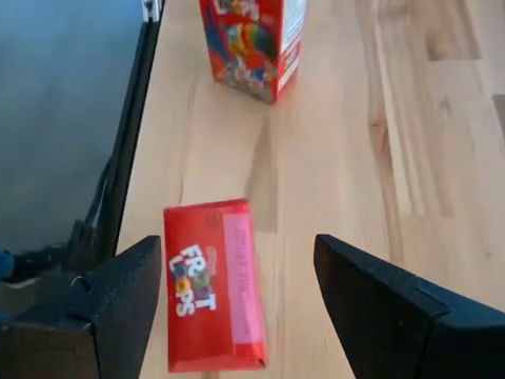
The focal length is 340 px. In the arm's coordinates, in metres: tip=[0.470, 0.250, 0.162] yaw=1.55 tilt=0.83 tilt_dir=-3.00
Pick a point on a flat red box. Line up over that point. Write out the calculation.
Flat red box: at (211, 283)
Going straight down, the gripper lands at: (251, 274)
Gap right in the image ≈ -0.017 m
Gap up in the image ≈ -0.003 m
Image right, in the arm's axes = (cos(yaw), sin(yaw)) = (cos(1.55), sin(1.55)) = (0.021, 1.000)
Image up, in the arm's axes = (-sin(yaw), cos(yaw)) = (-1.000, 0.021)
Move = gap right · image right + gap up · image up = -0.017 · (0.021, 1.000) + (-0.003) · (-1.000, 0.021) = (0.003, -0.017) m
New position = tip + move = (0.470, 0.250) + (0.003, -0.017) = (0.473, 0.233) m
Distance to move = √(0.003² + (-0.017)²) = 0.017 m
Lined up already (within 0.02 m)? 0.017 < 0.02, so yes
